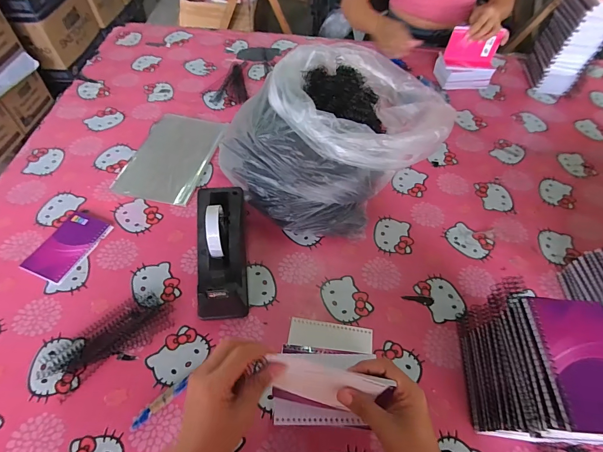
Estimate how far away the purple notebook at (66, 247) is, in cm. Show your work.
Edges: (37, 276), (98, 216)
True size ≈ 15.1 cm
Size in pixels = √((98 - 37)² + (276 - 216)²) = 86 px
Focal length ≈ 340 px
Depth = focal length × true size / size in pixels = 340 × 15.1 / 86 = 59.7 cm
